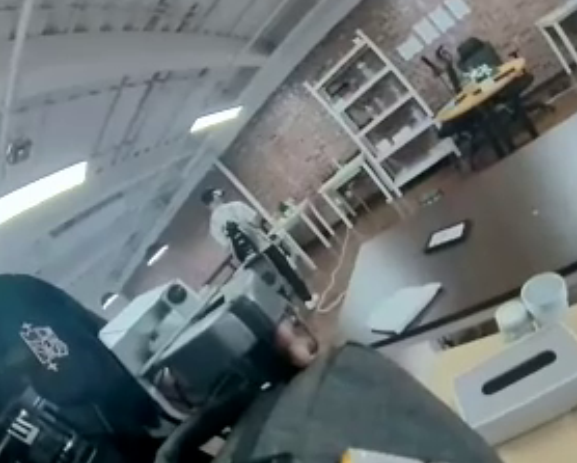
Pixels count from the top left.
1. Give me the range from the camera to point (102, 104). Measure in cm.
approx. 273.6 cm
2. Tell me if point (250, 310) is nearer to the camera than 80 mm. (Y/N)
N
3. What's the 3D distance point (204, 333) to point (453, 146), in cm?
approx. 445.9 cm
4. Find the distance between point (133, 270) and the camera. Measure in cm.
approx. 428.9 cm
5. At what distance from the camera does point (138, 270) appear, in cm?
approx. 430.2 cm
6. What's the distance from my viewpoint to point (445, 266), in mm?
approx. 957 mm
